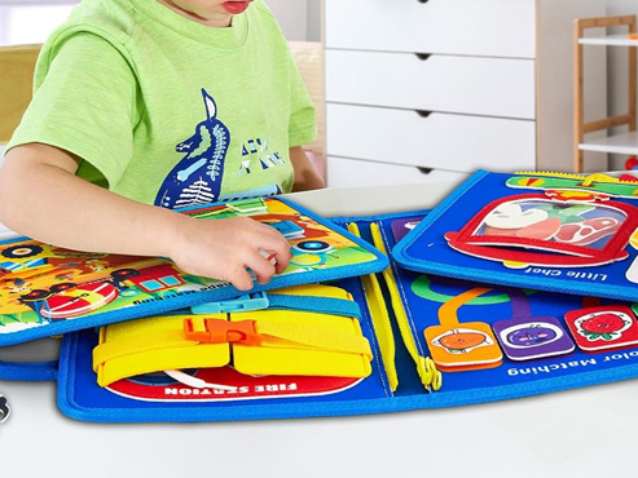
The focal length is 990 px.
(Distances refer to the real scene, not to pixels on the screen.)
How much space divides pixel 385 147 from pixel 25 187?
2.21m

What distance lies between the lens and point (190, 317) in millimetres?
523

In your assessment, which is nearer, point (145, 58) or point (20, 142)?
point (20, 142)

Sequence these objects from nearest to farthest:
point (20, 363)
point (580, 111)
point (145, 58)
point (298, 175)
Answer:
point (20, 363), point (145, 58), point (298, 175), point (580, 111)

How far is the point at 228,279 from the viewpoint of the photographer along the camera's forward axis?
548 millimetres

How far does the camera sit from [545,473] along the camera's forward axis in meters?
0.39

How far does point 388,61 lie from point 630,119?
0.67 m

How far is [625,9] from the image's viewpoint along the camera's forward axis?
2.60m

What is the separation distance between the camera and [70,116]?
27.4 inches

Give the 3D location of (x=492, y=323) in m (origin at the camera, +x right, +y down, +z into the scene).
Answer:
(0.09, 0.05, 0.53)

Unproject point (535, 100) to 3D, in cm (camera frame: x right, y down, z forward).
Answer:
(54, -35, 243)

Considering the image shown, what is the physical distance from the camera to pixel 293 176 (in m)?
0.99

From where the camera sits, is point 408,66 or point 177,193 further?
point 408,66

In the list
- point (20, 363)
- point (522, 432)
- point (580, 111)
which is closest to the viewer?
point (522, 432)

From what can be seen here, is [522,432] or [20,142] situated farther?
[20,142]

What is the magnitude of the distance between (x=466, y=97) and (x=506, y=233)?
198 cm

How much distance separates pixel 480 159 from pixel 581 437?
221 centimetres

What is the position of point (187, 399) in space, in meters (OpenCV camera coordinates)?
(-0.06, 0.07, 0.46)

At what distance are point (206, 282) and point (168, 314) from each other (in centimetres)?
4

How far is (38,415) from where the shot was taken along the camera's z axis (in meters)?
0.46

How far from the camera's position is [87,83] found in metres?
0.73

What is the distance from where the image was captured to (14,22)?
3050 millimetres

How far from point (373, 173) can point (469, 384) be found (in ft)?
7.83
